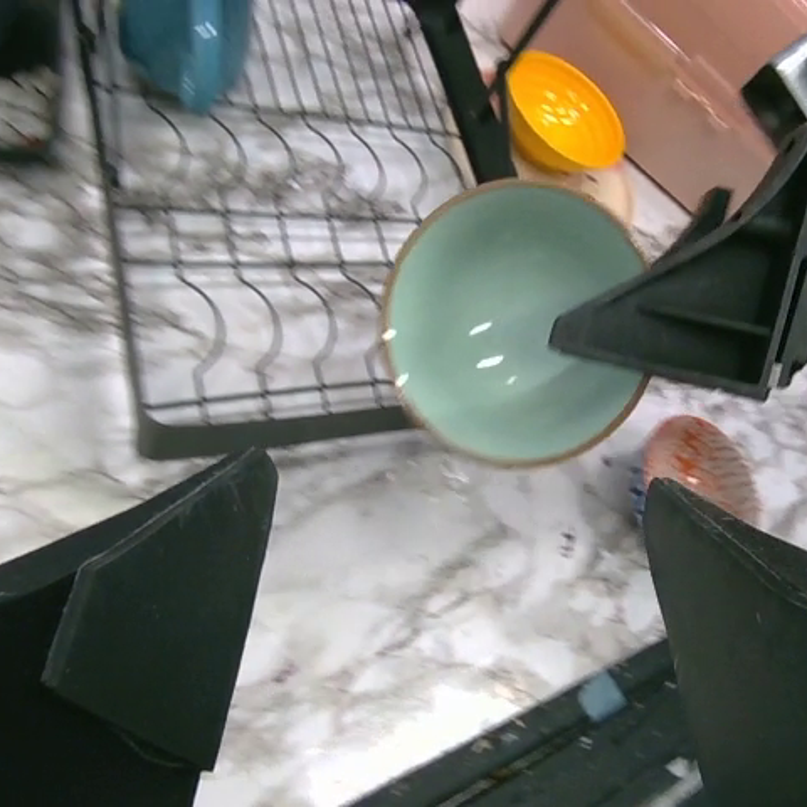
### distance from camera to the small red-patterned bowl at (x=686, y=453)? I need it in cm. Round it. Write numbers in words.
Fifty-five centimetres

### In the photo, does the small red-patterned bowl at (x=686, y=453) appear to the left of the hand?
No

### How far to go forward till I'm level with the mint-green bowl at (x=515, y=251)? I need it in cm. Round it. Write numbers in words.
Sixteen centimetres

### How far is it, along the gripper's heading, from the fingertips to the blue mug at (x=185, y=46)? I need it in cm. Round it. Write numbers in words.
Thirty-three centimetres

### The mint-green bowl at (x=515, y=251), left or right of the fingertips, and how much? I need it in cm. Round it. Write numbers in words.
Two centimetres right

